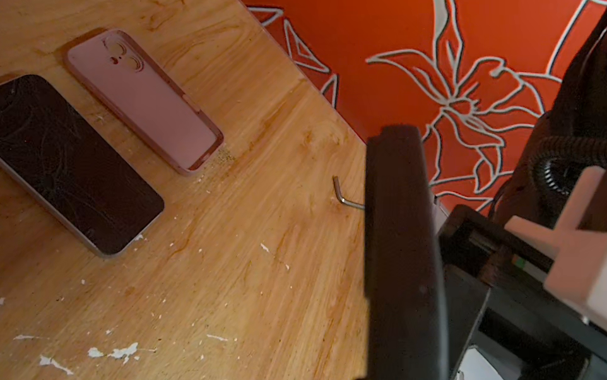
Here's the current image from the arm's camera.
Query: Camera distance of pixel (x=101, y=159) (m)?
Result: 0.406 m
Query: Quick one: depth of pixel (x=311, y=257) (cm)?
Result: 52.6 cm
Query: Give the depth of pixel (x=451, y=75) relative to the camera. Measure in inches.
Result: 26.5 in
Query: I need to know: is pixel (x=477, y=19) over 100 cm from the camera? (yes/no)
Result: No
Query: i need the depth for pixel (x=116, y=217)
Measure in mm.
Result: 394 mm
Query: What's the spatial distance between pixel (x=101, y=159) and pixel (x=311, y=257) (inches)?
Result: 9.4 in
